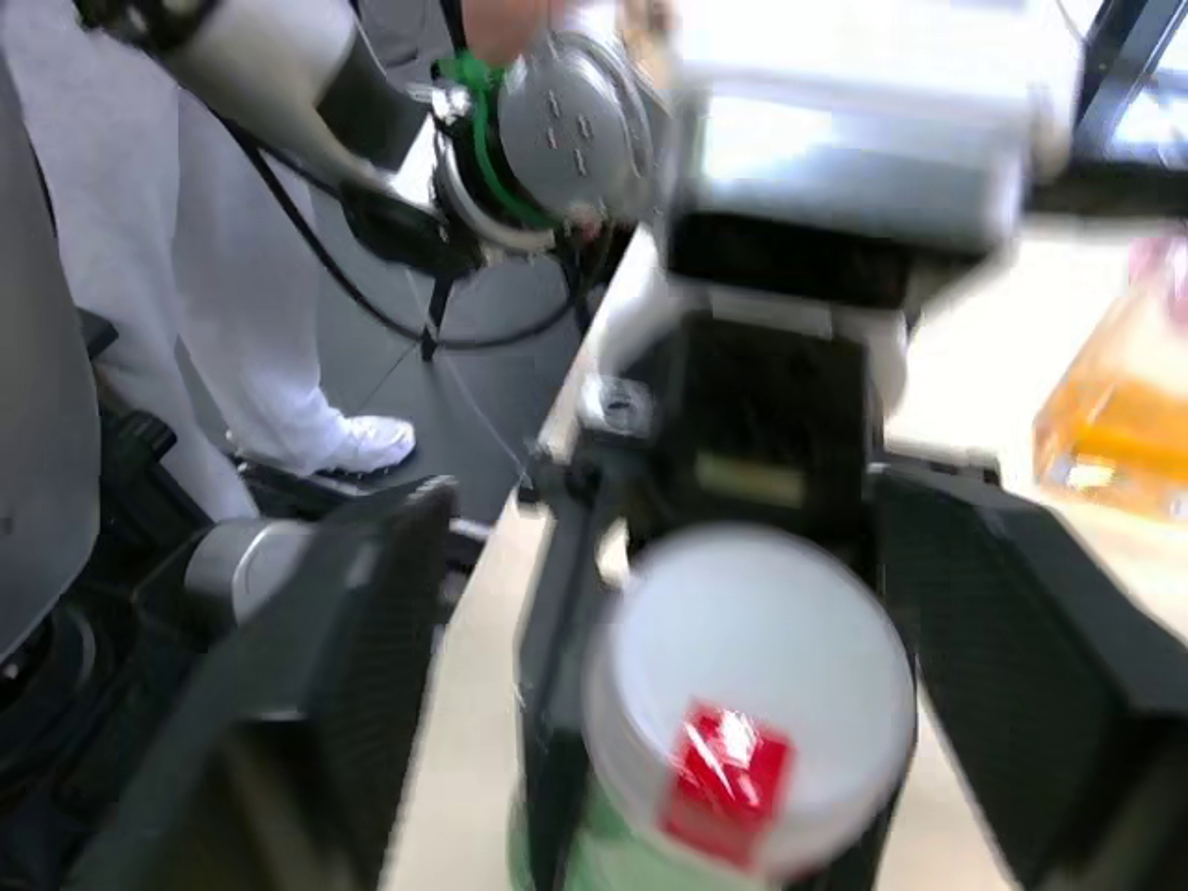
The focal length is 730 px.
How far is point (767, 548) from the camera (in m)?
0.094
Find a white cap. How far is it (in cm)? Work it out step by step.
Location: (739, 620)
Edge pixels: (593, 646), (908, 751)
Size in the image = sqrt((908 - 593)**2 + (751 - 646)**2) = 332 px
Actual size ~ 3.7 cm
Depth = focal length * actual size / size in the image = 730 * 3.7 / 332 = 8.1 cm
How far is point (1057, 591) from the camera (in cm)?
6.6
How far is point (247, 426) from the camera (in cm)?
105.3
